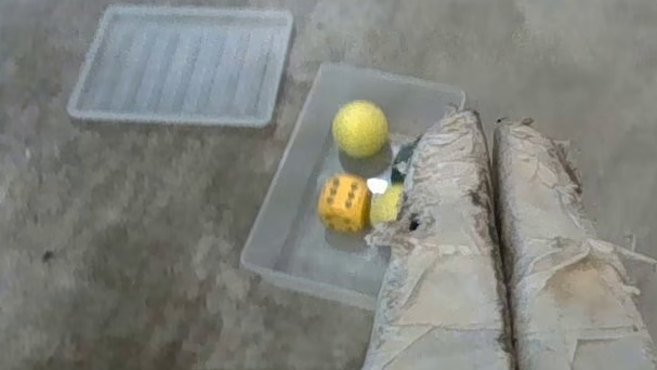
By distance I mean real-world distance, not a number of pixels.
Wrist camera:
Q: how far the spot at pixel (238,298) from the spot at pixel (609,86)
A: 0.523 meters
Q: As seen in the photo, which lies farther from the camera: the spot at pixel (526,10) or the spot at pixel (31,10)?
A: It's the spot at pixel (31,10).
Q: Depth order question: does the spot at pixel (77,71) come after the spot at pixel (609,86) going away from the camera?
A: Yes
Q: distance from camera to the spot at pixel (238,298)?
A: It's roughly 0.806 meters from the lens.
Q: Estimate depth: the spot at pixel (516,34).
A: Looks like 0.909 meters.
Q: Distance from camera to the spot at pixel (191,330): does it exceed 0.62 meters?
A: Yes
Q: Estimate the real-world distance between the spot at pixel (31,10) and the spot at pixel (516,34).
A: They're about 0.697 meters apart.
